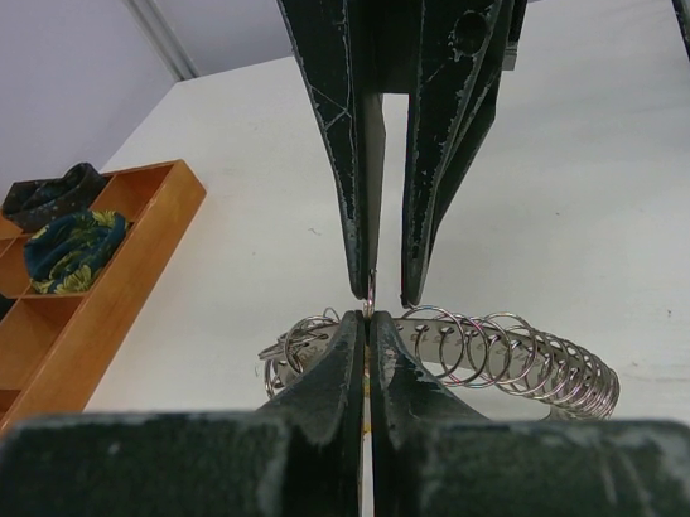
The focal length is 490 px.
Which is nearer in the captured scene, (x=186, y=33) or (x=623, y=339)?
(x=623, y=339)

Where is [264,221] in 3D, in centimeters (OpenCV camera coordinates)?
(-7.6, -3.5, 47.2)

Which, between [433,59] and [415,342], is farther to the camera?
[415,342]

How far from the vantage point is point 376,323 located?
0.128 meters

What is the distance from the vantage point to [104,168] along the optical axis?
0.690 metres

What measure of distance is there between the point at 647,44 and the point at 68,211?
0.580 meters

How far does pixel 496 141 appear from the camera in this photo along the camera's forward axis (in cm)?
42.5

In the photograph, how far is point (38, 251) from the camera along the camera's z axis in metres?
0.454

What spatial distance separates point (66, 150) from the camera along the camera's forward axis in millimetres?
679

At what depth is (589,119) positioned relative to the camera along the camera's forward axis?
0.400 m

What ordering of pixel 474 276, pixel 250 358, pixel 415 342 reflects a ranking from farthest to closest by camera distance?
1. pixel 250 358
2. pixel 474 276
3. pixel 415 342

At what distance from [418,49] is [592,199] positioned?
0.277 metres

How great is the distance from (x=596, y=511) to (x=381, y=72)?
5.61 inches

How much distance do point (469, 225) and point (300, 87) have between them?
36.5 centimetres

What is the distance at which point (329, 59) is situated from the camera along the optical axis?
12.3 centimetres

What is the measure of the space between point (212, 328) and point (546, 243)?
26.3cm

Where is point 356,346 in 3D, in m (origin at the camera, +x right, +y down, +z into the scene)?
(0.003, 0.020, 0.111)

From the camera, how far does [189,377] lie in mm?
373

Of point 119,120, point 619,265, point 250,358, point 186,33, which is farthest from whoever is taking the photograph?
point 186,33

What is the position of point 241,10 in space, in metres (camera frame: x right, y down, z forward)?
(-0.157, -0.376, 0.752)

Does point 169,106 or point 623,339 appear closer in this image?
point 623,339

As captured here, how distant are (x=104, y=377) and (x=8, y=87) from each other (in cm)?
42.4

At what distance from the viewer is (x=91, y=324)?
40.3cm
